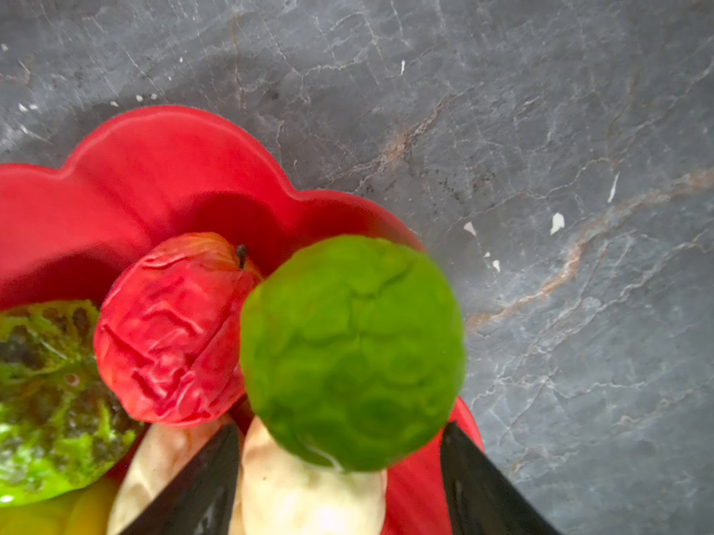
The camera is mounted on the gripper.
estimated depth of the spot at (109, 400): 11.3 cm
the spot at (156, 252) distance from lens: 10.6 cm
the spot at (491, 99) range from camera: 15.9 cm
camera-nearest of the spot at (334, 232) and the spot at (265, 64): The spot at (334, 232)
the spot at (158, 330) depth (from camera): 10.0 cm
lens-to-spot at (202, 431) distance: 12.8 cm
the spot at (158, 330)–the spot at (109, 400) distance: 4.3 cm
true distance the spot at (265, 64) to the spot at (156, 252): 10.6 cm
